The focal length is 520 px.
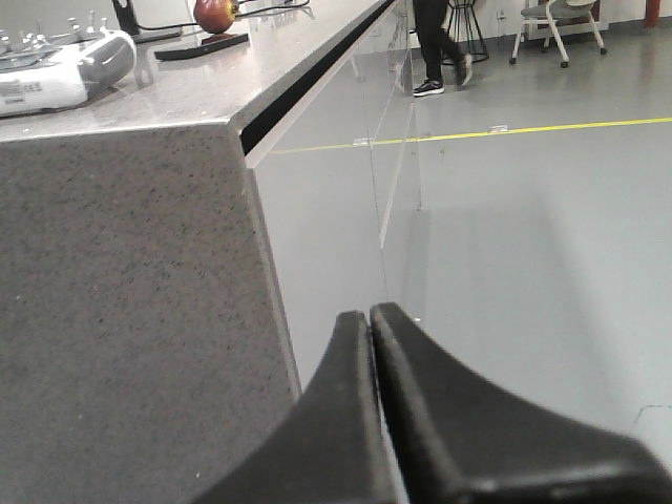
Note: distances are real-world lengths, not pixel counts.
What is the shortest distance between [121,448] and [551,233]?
5.512ft

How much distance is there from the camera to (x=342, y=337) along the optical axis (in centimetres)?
9.7

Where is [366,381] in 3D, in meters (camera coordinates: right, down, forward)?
(0.006, 0.024, 0.079)

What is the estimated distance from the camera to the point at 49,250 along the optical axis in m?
0.428

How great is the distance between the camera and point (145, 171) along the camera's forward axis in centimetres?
38.1

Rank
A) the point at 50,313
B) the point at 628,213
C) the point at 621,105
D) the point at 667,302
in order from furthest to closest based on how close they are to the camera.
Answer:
the point at 621,105 > the point at 628,213 > the point at 667,302 > the point at 50,313

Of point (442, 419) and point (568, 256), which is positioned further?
point (568, 256)

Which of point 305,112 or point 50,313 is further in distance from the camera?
point 305,112

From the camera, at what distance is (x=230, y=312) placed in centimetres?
42.8

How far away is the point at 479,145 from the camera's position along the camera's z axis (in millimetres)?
2766

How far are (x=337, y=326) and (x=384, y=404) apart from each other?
0.029 meters

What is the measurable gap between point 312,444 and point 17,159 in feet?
1.360

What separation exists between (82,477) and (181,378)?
0.638 ft

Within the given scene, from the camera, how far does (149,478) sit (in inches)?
20.86

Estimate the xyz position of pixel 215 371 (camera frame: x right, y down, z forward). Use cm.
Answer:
(-9.7, 12.6, 45.7)

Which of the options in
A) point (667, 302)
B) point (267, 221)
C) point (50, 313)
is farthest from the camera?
point (667, 302)

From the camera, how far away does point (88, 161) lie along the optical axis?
0.384 metres

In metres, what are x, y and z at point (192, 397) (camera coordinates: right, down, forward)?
(-0.121, 0.154, 0.474)

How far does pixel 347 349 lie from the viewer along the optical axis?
0.298ft

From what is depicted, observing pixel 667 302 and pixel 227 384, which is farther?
pixel 667 302

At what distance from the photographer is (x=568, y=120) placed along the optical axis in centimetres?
289.2

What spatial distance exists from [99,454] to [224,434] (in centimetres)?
14.3

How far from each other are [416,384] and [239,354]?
1.272 ft
